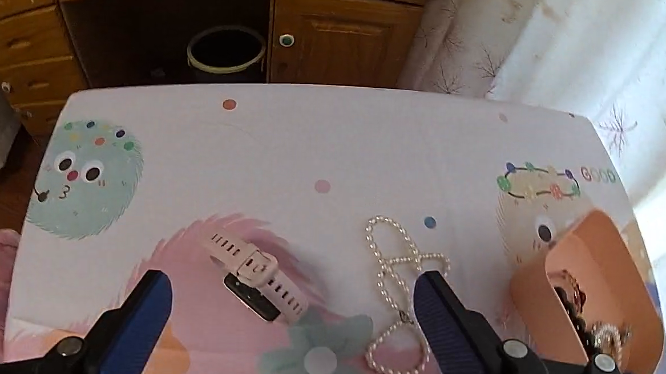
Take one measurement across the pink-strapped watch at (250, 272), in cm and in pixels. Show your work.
Real size ≈ 6.8 cm
Opposite edges: (211, 236), (300, 317)
Size in the image = √((300 − 211)² + (317 − 236)²) = 120 px
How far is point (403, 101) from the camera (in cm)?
32.8
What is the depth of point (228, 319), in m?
0.211
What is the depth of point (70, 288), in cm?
20.8
